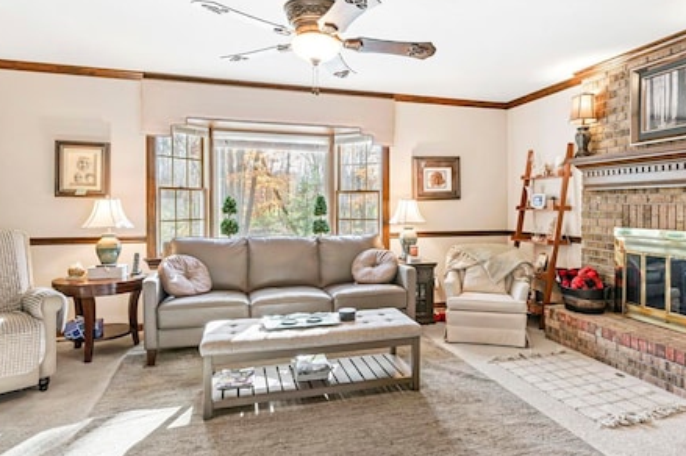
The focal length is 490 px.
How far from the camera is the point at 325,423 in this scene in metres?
2.83

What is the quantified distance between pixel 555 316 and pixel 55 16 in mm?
4511

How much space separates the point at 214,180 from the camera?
18.0 ft

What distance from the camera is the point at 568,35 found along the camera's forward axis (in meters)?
3.46

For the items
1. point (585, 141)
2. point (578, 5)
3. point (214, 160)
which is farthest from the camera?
point (214, 160)

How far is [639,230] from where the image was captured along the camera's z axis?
3.83 meters

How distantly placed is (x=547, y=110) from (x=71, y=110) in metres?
4.73

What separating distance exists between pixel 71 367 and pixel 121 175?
178 centimetres

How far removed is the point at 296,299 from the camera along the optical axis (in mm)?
4205

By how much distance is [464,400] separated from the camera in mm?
3065

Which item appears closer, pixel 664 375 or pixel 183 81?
pixel 664 375

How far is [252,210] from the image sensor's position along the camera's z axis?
5707 mm

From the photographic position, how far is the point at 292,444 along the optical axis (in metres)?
2.61

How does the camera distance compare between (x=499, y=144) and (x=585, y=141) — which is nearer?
(x=585, y=141)

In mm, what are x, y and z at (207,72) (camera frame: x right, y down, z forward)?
(-1309, -1519, 4747)

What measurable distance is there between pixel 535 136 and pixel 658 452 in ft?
11.9

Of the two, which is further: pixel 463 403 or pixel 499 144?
pixel 499 144

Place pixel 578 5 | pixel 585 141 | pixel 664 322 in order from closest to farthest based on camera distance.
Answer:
1. pixel 578 5
2. pixel 664 322
3. pixel 585 141

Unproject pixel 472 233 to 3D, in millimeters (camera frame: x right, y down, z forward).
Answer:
(1560, 59, 5723)

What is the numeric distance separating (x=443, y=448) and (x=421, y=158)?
361 centimetres

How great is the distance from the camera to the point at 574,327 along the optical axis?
400cm

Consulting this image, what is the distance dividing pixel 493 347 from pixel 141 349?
9.83 feet

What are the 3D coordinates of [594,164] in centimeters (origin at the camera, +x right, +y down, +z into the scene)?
(227, -57, 421)
